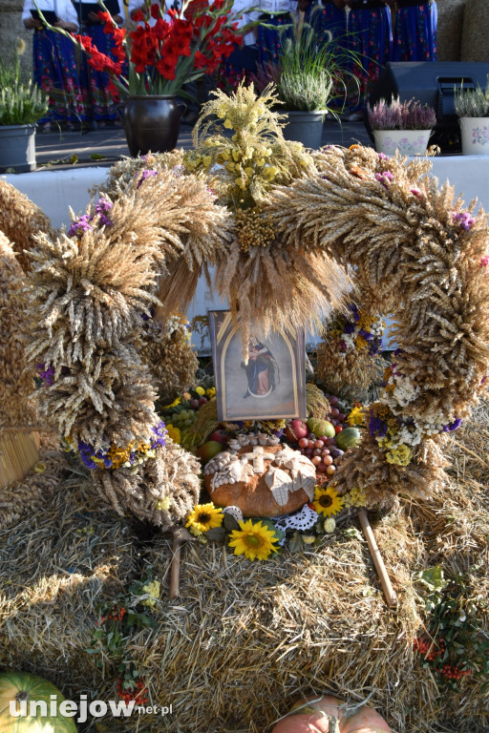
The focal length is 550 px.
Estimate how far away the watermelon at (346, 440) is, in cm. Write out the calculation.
Opposite edges: (335, 439), (360, 439)
Physical span ≈ 8.5 cm
Span in pixels = 360 - 335 = 25 px
Distance = focal length * physical span / span in pixels = 550 * 8.5 / 25 = 187.0 cm
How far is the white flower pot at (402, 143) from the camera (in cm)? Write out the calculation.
Opposite edges: (374, 142), (428, 142)
Physical span ≈ 23.7 cm
Span in pixels = 428 - 374 = 54 px
Distance = focal length * physical span / span in pixels = 550 * 23.7 / 54 = 241.4 cm
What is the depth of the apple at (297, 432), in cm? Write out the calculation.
Opposite edges: (285, 430), (308, 430)
Physical span ≈ 7.7 cm
Span in pixels = 308 - 285 = 23 px
Distance = focal length * physical span / span in pixels = 550 * 7.7 / 23 = 184.1 cm
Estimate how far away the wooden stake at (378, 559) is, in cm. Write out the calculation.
Opposite edges: (360, 509), (394, 607)
Physical span ≈ 27.5 cm
Span in pixels = sqrt((394 - 360)^2 + (607 - 509)^2) = 104 px
Distance = focal length * physical span / span in pixels = 550 * 27.5 / 104 = 145.4 cm
